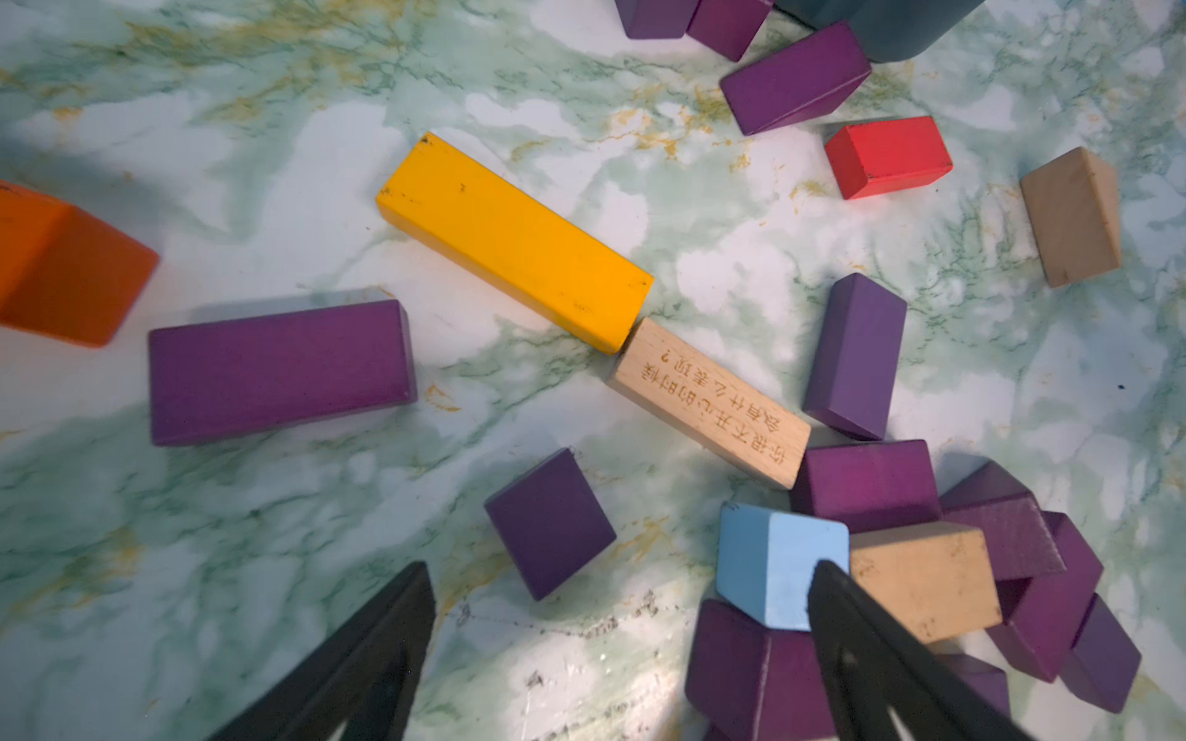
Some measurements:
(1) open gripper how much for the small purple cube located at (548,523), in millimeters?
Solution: ~30 millimeters
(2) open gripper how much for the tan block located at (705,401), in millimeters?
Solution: ~27 millimeters
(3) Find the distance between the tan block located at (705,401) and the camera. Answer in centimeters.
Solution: ~14.8 centimeters
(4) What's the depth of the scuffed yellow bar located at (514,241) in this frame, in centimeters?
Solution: ~14.0 centimeters
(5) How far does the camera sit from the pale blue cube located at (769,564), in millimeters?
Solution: ~125 millimeters
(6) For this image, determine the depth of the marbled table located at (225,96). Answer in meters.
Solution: ~0.138 meters
